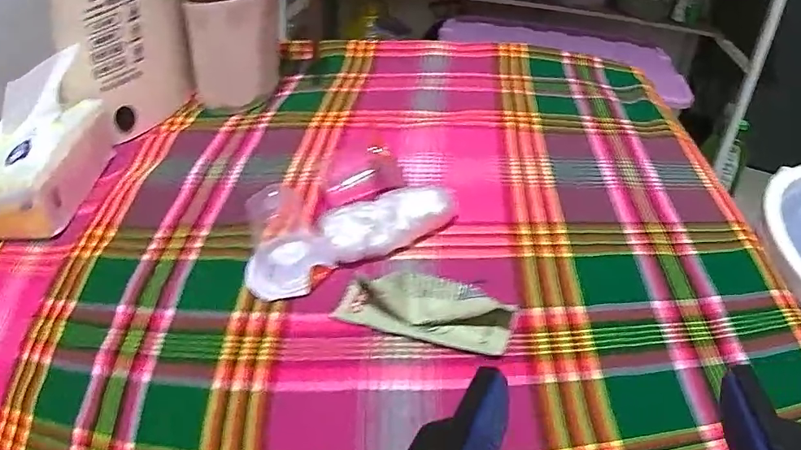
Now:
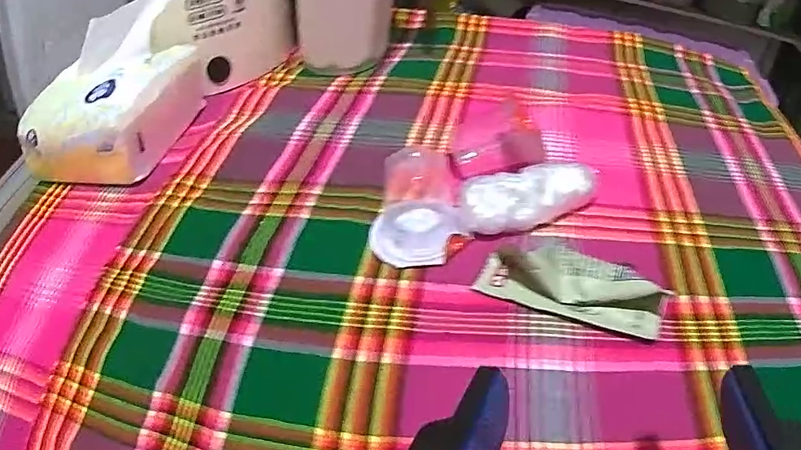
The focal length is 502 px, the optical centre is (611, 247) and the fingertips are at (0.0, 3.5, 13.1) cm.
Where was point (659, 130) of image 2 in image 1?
[533, 141]
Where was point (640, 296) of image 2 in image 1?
[481, 313]
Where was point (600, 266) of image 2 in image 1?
[446, 287]
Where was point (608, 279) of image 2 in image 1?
[453, 298]
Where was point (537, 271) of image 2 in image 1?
[386, 296]
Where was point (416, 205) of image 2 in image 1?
[286, 239]
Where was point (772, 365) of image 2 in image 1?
[629, 372]
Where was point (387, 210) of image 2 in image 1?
[262, 247]
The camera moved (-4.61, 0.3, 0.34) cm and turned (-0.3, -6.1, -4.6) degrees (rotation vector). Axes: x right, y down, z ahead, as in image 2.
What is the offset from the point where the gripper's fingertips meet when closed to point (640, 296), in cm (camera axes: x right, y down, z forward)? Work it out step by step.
Match in image 1: (481, 313)
Lens distortion: small
With the camera's turn undone = (481, 313) rotated by (0.3, 6.1, 4.6) degrees = (532, 301)
Disparity in x = 532 − 640 = -108 px
Pixels from centre = 532 − 611 = -79 px
Depth = (focal length × move right − pixels from centre × move ahead) ÷ disparity = (502 × (-4.61) − (-79) × 0.34) ÷ (-108) = (-2314.22 − (-26.86)) ÷ (-108) = -2287.36 ÷ (-108) = 21.2 cm
Right of the camera = (x − centre x) × depth ÷ focal length = (640 − 611) × 21.2 ÷ 502 = 1.2 cm
Down from the camera = (y − centre y) × depth ÷ focal length = (296 − 247) × 21.2 ÷ 502 = 2.1 cm
From the fingertips = (right, down, depth) − fingertips = (1.2, 2.1, 21.2) − (0.0, 3.5, 13.1) = (1.2, -1.4, 8.1) cm
If I closed now, would that point be between the fingertips? no
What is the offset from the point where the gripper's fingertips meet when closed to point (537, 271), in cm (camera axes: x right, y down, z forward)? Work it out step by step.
Match in image 1: (386, 296)
Lens distortion: too large to triangulate
Depth by eye ≈ 21.4 cm
Right of the camera = (x − centre x) × depth ÷ focal length = (537 − 611) × 21.4 ÷ 502 = -3.2 cm
Down from the camera = (y − centre y) × depth ÷ focal length = (271 − 247) × 21.4 ÷ 502 = 1.0 cm
From the fingertips = (right, down, depth) − fingertips = (-3.2, 1.0, 21.4) − (0.0, 3.5, 13.1) = (-3.2, -2.5, 8.3) cm
If I closed now, would that point be between the fingertips? no
